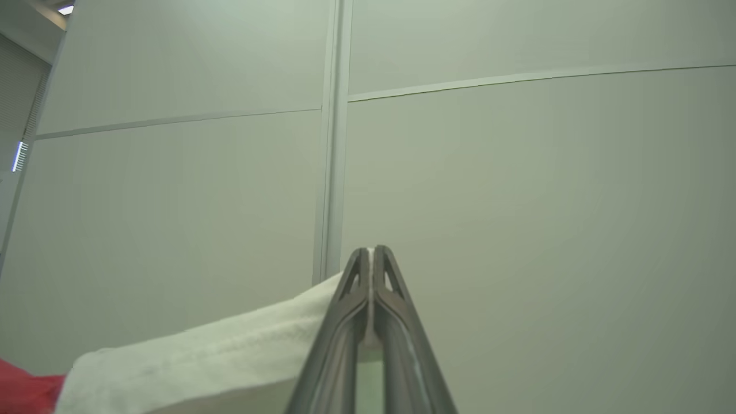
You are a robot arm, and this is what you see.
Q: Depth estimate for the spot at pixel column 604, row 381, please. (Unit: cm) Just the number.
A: 36.7
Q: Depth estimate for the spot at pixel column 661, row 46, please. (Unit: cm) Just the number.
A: 45.9
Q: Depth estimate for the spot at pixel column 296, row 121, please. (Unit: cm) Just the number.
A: 57.8
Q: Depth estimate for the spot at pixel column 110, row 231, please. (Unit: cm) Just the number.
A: 59.2
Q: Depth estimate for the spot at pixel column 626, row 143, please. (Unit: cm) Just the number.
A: 43.9
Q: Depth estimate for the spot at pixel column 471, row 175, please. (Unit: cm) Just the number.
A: 47.8
